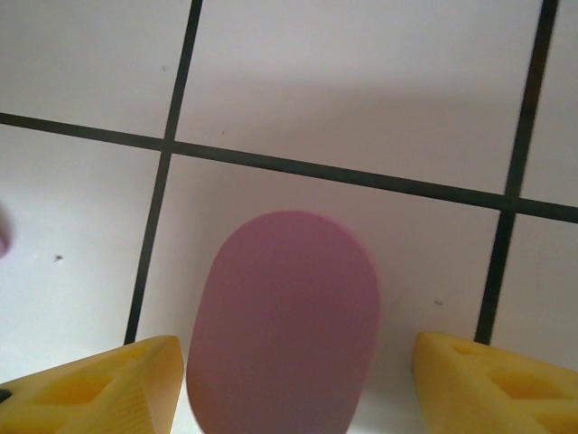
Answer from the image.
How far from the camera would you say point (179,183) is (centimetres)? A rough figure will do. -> 11 centimetres
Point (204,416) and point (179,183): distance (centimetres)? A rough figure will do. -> 7 centimetres
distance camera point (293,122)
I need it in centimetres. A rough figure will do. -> 10 centimetres
